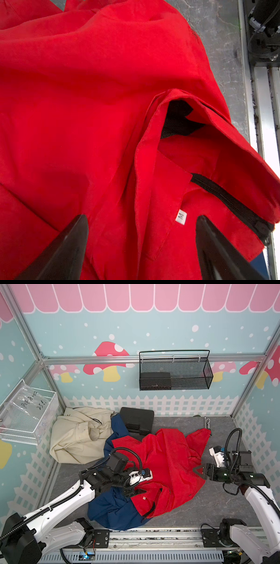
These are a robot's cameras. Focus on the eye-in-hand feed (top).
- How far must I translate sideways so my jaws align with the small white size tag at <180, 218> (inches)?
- 1.7 inches to the right.
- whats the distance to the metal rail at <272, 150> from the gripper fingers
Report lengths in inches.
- 9.8 inches.
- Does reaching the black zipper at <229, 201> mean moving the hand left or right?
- Right.
